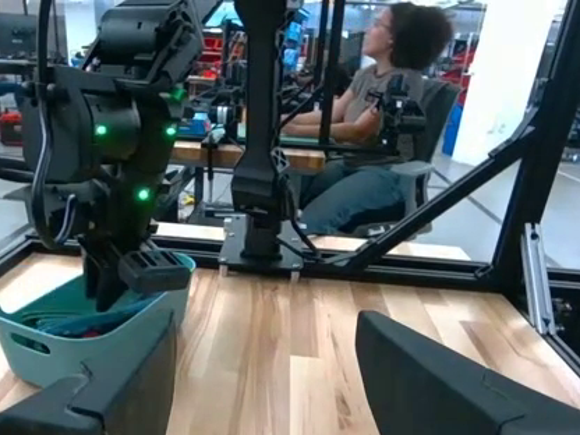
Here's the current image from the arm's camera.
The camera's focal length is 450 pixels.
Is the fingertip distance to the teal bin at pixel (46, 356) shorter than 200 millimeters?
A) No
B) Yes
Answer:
A
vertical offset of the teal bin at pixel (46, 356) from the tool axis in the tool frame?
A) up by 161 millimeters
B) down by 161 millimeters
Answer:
B
